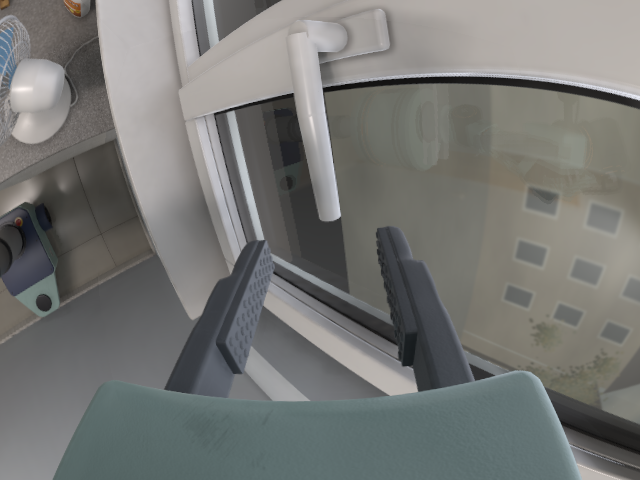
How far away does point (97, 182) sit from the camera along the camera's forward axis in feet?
4.094

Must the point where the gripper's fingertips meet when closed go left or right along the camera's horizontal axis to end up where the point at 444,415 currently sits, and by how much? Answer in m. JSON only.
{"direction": "right", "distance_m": 0.016}

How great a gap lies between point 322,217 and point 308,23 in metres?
0.124

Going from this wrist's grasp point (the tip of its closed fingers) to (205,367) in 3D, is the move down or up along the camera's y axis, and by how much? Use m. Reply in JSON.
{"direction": "down", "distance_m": 0.034}

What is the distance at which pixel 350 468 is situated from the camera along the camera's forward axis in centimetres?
2.8

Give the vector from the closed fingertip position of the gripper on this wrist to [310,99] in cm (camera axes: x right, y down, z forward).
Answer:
(-0.7, -7.9, 1.3)

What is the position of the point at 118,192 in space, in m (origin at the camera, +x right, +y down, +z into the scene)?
(-1.178, -0.278, 1.356)

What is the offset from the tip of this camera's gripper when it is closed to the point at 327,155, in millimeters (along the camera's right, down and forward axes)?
(3, -50, 32)

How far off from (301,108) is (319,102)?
0.011m

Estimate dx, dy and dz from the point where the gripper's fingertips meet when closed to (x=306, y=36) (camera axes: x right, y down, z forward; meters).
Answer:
(-0.009, -0.113, -0.004)

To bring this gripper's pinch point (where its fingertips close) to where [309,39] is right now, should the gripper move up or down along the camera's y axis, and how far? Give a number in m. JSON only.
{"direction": "up", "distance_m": 0.112}

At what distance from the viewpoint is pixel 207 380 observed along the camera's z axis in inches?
2.54

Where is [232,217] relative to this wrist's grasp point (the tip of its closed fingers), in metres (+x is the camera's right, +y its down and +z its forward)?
(-0.165, -0.041, 0.376)

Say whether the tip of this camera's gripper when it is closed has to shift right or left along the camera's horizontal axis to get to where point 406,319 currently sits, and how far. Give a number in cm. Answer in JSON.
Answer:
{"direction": "right", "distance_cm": 2.1}

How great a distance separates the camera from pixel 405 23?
12.7cm

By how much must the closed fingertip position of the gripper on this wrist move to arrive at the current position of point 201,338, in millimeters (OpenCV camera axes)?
(-36, 29, -62)

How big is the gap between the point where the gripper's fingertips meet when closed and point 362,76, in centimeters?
11.8

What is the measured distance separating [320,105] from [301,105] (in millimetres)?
11

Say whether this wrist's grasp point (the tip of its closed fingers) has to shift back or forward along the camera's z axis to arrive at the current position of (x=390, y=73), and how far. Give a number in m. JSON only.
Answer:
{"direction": "forward", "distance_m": 0.019}

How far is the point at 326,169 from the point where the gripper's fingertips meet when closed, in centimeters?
5.5
